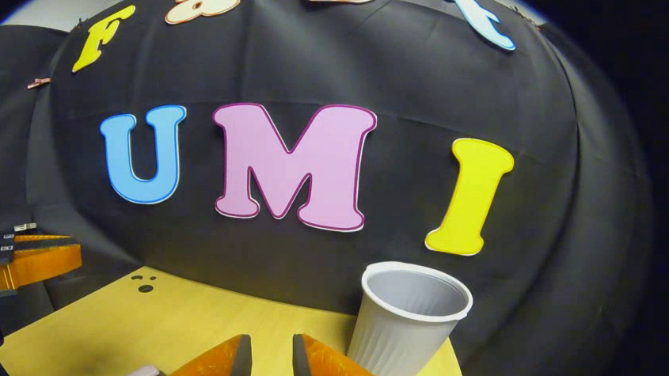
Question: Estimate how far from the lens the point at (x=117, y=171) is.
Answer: The depth is 555 millimeters.

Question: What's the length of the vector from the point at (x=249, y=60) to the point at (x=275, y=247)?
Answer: They're about 523 millimeters apart.

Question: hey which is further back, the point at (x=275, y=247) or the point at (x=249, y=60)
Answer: Farther: the point at (x=275, y=247)

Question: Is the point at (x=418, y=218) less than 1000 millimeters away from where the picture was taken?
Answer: yes

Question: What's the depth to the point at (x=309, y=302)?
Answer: Somewhere near 631 millimeters.

